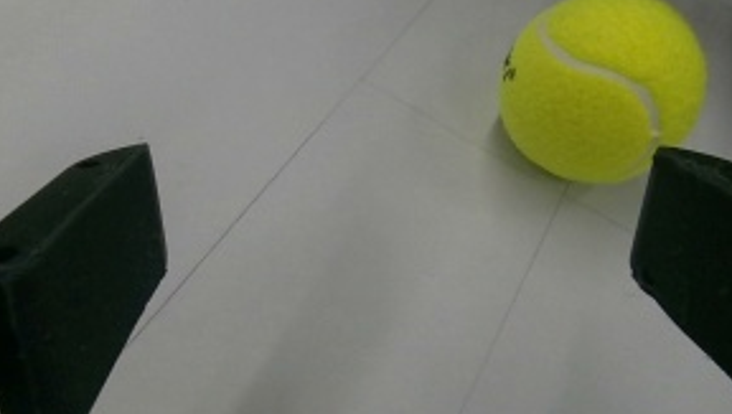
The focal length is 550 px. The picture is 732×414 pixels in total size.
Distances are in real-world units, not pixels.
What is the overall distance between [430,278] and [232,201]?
7.1 centimetres

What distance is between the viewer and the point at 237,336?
0.529 ft

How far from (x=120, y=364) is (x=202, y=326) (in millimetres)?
24

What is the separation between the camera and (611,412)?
16.8 centimetres

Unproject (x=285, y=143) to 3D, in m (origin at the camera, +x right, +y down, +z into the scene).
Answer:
(-0.029, -0.023, 0.202)

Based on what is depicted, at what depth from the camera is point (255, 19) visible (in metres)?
0.234

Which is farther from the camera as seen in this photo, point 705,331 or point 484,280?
point 484,280

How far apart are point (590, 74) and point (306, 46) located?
115 millimetres

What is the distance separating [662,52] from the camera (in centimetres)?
16.8

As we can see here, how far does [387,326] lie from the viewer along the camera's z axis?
17.1cm

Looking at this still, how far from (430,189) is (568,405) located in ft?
0.279

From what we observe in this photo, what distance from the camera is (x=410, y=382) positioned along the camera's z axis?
0.163 metres

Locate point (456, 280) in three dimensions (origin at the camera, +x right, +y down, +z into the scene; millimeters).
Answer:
(30, 25, 184)

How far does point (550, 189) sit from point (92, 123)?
16.9 centimetres

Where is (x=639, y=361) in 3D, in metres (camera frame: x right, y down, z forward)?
(0.090, 0.051, 0.179)

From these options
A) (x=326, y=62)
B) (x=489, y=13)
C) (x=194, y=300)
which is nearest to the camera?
(x=194, y=300)

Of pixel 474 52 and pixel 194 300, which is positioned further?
pixel 474 52

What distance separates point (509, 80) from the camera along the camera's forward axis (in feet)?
0.631

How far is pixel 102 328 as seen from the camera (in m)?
0.073

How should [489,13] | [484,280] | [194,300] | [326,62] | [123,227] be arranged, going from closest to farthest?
[123,227] < [194,300] < [484,280] < [326,62] < [489,13]

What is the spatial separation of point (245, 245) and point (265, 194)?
0.068ft

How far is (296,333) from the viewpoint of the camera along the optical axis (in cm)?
16.5

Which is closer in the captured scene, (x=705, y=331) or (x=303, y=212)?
(x=705, y=331)
